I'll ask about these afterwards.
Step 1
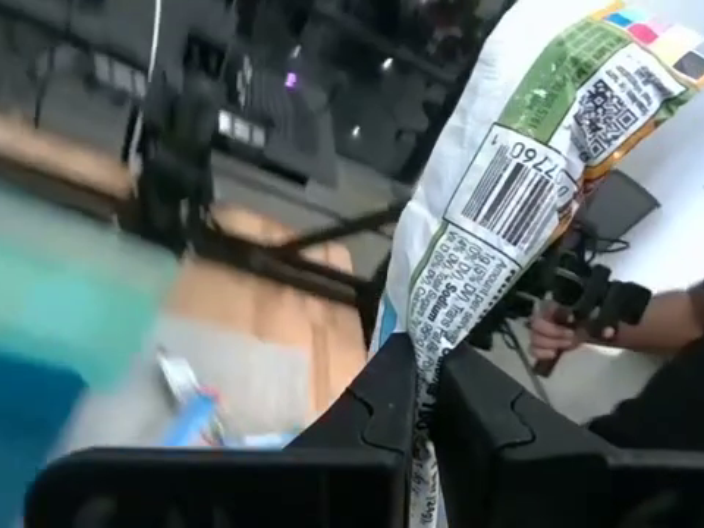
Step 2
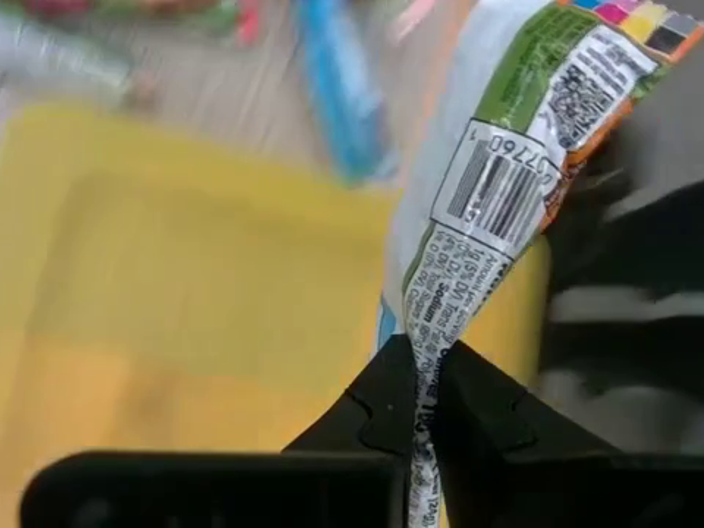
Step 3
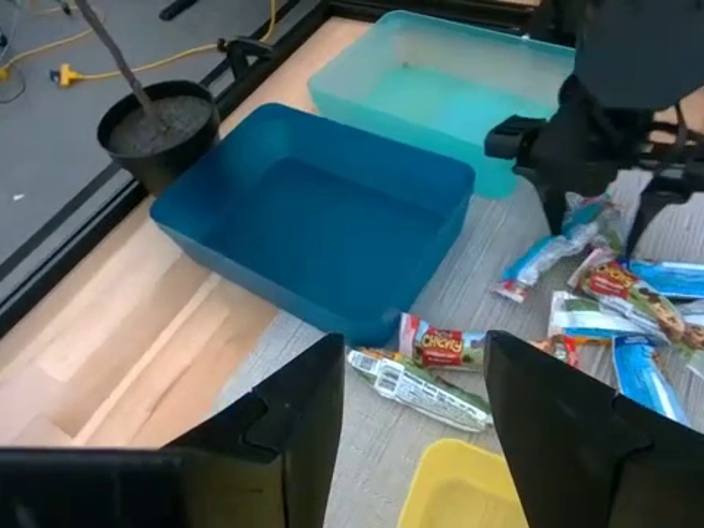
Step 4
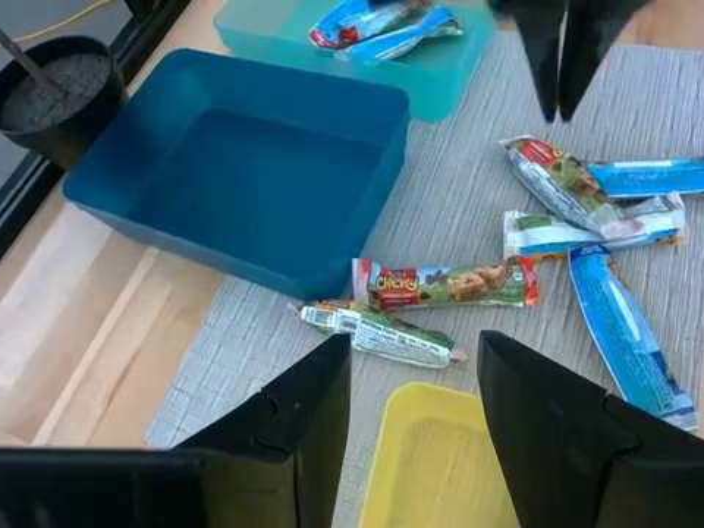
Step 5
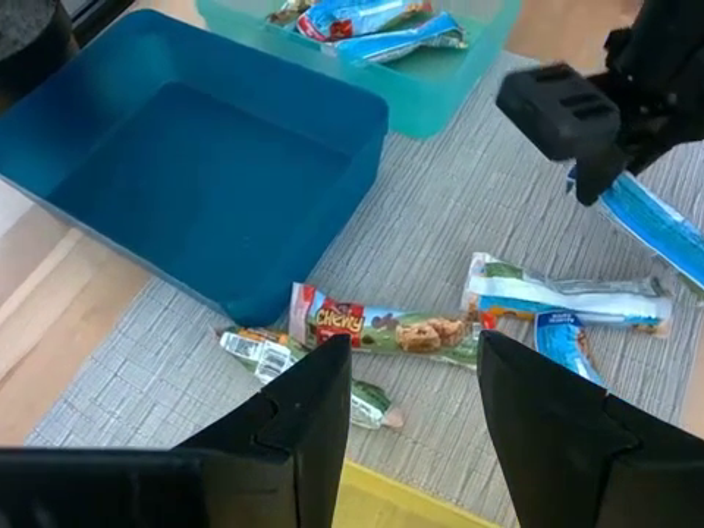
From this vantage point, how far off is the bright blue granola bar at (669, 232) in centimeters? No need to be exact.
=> Approximately 28 cm.
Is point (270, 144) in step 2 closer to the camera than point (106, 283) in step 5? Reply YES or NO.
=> YES.
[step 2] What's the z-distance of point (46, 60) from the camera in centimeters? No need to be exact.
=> Approximately 23 cm.
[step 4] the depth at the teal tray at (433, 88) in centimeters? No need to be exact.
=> Approximately 42 cm.
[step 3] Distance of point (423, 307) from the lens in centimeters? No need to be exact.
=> Approximately 42 cm.
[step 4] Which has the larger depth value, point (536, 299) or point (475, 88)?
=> Point (475, 88).
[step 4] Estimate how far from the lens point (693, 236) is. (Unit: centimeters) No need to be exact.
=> Approximately 36 cm.
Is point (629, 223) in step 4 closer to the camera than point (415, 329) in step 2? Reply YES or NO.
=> NO.
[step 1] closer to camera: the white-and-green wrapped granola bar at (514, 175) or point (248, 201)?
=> The white-and-green wrapped granola bar at (514, 175).
